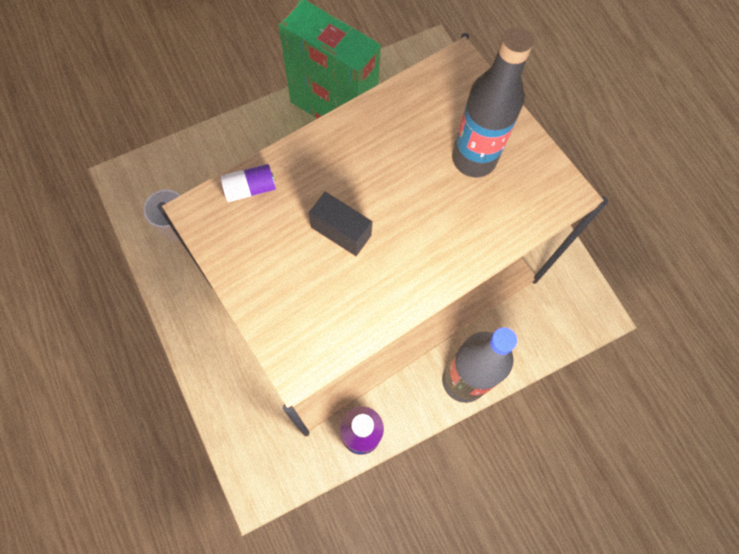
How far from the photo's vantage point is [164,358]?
1.720m

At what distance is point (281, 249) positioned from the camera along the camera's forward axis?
2.630ft

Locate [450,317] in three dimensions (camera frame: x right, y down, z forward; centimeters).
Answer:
(13.7, 6.8, 110.6)

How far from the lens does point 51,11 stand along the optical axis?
2.052 m

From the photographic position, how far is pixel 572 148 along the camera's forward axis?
6.396ft

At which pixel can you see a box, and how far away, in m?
[326, 59], 1.043 m

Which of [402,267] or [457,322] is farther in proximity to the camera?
[457,322]

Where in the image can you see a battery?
(248, 182)

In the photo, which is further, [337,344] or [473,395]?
[473,395]

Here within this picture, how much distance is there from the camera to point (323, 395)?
3.476 feet

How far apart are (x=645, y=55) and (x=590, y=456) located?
49.44 inches

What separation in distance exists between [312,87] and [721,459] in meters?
1.386

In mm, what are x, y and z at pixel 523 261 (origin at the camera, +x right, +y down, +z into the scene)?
(267, -26, 1141)

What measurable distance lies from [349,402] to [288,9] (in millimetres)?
1483

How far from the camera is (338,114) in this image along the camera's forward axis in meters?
0.863

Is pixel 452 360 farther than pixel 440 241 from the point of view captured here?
Yes

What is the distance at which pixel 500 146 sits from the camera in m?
0.774

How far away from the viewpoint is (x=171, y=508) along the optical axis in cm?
160.5

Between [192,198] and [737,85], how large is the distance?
1.895 meters
